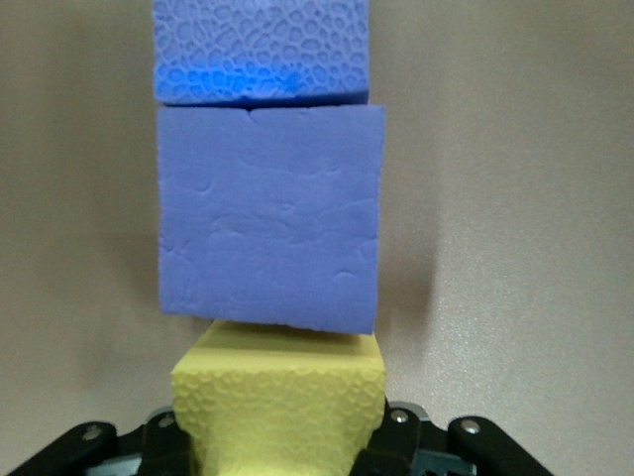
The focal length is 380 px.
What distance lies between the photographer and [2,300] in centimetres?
18.3

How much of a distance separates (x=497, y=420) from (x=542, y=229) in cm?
8.2

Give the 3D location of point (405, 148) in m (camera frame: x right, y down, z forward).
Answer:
(0.035, -0.037, 0.153)

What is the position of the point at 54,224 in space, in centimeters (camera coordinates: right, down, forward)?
(-12.2, -0.7, 17.5)

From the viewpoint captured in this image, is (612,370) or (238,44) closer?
(238,44)

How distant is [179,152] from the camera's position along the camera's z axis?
104 mm

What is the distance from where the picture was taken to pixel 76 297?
0.18 metres

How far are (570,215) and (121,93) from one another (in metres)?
0.19

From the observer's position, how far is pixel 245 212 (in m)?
0.10

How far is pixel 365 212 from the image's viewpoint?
10.0 cm

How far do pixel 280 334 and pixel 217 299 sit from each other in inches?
0.98

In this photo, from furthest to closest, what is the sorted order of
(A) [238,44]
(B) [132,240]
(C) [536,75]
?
1. (B) [132,240]
2. (C) [536,75]
3. (A) [238,44]

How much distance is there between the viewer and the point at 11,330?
0.18 metres

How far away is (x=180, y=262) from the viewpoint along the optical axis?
0.11 m

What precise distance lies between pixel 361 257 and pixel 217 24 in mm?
70

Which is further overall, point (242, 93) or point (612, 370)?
point (612, 370)

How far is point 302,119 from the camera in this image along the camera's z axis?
9.8 centimetres
